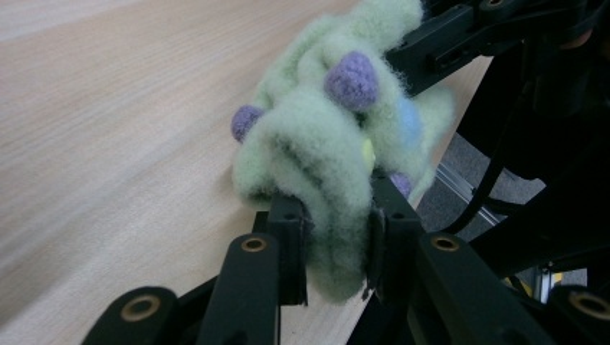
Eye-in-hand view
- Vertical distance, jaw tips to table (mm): 37
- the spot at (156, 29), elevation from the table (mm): 0
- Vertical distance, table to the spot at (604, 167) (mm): 17
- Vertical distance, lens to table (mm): 125
